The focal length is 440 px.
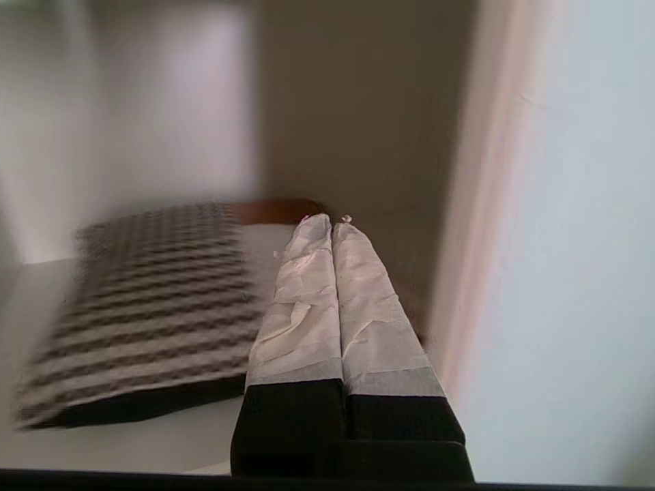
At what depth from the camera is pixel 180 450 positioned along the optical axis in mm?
433

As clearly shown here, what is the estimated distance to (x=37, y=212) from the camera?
23.32 inches

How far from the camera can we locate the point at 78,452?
16.68 inches

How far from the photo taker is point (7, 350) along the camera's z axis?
49.9cm

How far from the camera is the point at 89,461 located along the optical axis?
41.5 centimetres

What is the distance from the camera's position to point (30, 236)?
60.9cm

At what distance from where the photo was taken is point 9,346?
504 millimetres

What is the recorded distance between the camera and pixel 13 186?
1.809ft

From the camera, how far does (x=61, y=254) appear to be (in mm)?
648
